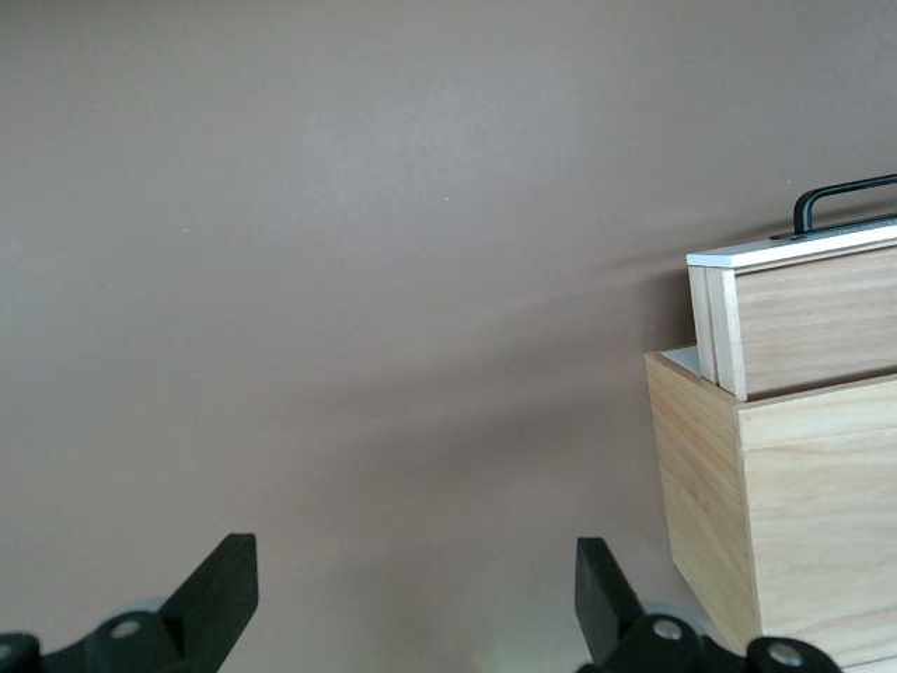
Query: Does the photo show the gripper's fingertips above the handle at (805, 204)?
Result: no
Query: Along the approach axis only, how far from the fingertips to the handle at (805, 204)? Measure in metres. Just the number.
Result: 0.258
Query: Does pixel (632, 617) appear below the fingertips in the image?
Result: yes
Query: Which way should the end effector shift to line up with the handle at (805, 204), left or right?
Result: right
